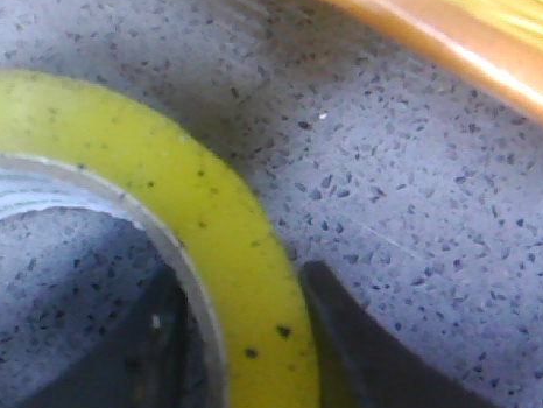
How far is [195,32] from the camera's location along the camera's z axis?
5.75 inches

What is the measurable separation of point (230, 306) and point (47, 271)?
6.5 centimetres

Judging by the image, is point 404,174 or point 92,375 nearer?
point 92,375

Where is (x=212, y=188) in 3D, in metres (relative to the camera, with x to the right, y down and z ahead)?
(-0.009, -0.003, 0.091)

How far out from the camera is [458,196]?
14.4 cm

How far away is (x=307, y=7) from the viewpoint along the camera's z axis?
149mm

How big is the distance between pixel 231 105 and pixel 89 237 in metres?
0.05

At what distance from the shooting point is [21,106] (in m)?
0.09

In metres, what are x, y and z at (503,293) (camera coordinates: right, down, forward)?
(0.055, 0.021, 0.142)

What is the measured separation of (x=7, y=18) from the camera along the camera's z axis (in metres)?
0.14

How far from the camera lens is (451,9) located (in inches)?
3.34

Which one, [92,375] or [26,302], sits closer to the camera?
[92,375]

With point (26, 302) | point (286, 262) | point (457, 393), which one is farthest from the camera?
point (26, 302)

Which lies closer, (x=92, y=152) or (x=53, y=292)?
(x=92, y=152)

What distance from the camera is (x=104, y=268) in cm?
13.5

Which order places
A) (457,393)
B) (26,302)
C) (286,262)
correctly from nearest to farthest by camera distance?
(457,393) < (286,262) < (26,302)

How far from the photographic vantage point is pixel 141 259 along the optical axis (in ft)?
0.45

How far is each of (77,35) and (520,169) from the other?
0.383ft

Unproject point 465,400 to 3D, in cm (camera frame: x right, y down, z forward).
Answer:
(2.2, 2.2, 6.9)

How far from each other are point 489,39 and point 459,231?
67 mm

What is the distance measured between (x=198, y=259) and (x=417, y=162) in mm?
76

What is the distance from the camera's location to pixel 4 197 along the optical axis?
0.12m

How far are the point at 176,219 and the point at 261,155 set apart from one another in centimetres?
5.7
